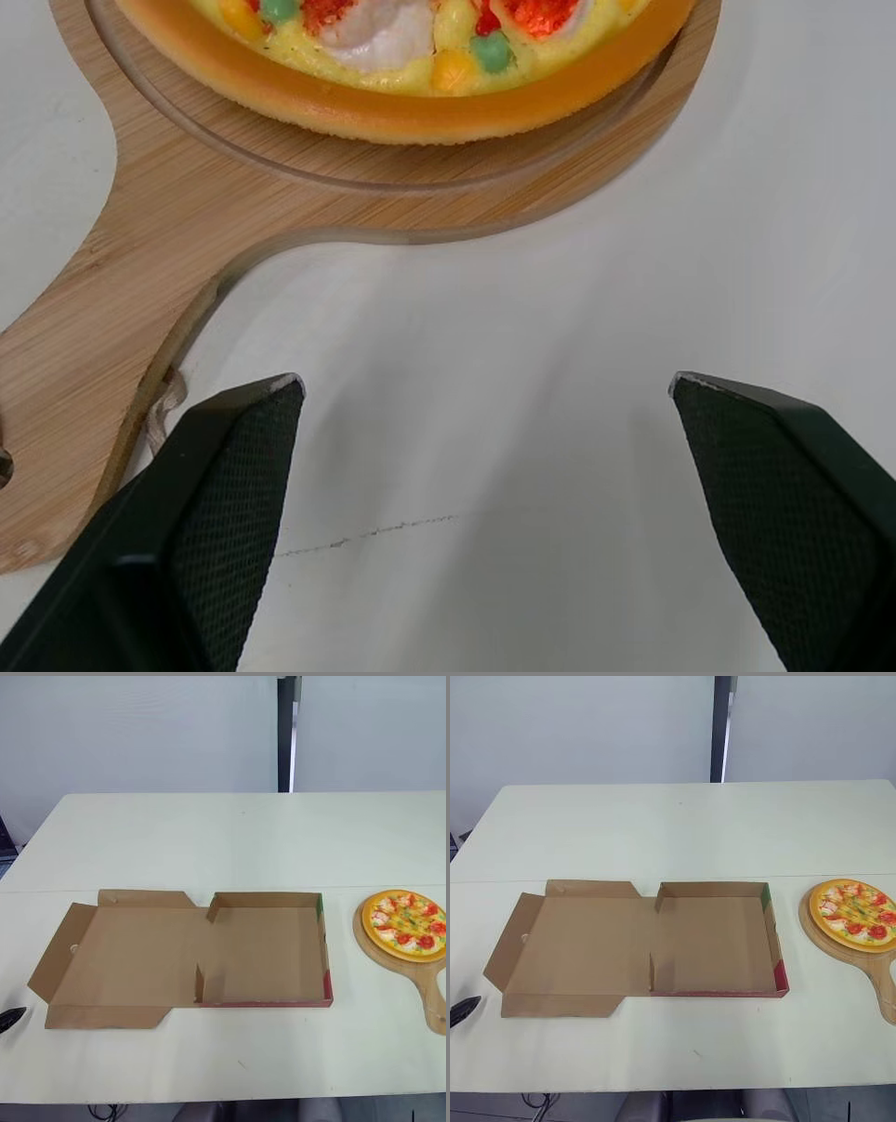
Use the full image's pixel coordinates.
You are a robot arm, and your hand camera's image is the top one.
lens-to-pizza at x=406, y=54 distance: 12.6 centimetres
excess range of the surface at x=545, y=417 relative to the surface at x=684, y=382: 4.0 centimetres
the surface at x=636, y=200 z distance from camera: 16.1 centimetres
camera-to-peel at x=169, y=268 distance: 13.0 centimetres
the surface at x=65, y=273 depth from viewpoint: 12.8 centimetres
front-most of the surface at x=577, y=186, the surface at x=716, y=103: the surface at x=577, y=186
